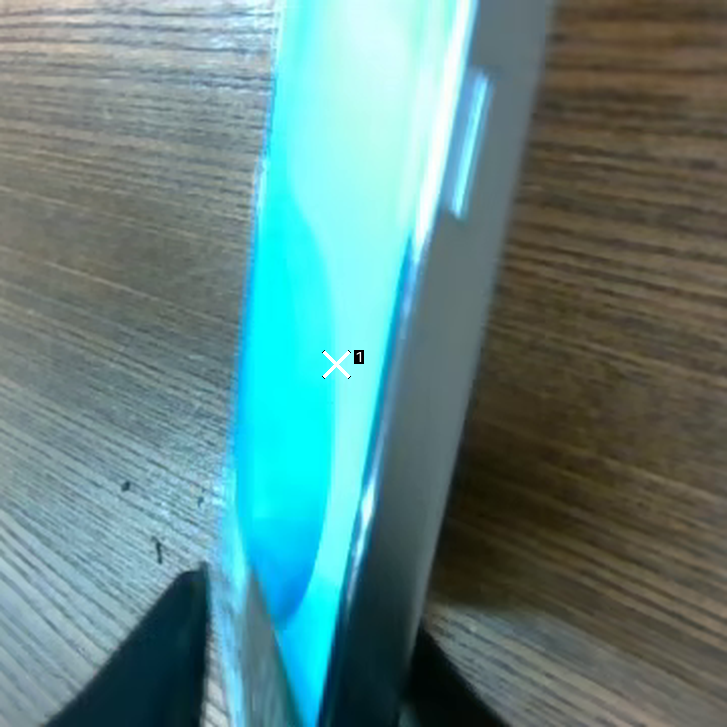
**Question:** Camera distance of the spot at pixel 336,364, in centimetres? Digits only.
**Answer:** 8.2

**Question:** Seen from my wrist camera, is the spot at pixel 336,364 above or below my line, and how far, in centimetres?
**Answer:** 3.7 up

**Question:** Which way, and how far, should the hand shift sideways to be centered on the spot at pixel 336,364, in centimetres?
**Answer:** 0.7 right

